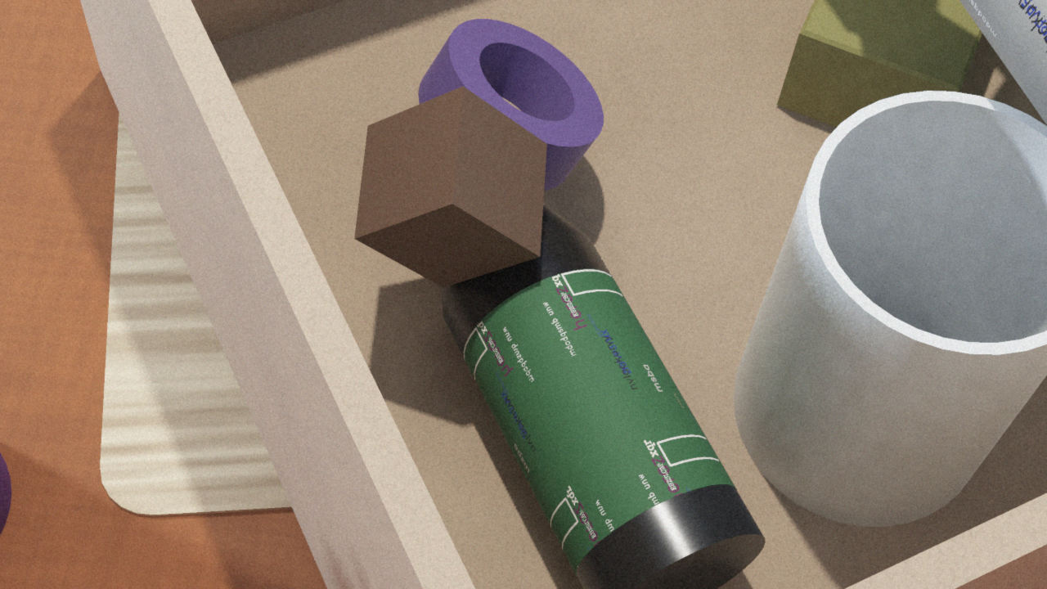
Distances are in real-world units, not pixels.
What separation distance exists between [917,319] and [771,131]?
82mm

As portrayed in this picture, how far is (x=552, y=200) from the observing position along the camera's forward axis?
49.9 cm

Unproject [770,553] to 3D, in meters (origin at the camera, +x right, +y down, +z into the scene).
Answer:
(0.069, 0.073, 0.443)

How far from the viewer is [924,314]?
47.4 cm

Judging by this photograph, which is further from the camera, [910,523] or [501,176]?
[910,523]

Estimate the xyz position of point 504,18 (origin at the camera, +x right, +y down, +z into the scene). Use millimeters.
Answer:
(-7, -93, 535)

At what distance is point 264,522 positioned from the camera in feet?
1.460

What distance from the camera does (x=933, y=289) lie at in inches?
18.22

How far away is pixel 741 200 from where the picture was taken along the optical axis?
50.3 cm

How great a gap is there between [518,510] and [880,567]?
10.3cm

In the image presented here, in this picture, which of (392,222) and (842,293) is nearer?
(842,293)

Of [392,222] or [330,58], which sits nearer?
[392,222]

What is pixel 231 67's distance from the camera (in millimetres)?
519

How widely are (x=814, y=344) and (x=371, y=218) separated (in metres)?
0.119

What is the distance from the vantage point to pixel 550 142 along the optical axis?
1.463 ft

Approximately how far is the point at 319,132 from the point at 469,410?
0.110m

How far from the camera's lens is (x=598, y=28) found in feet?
1.755
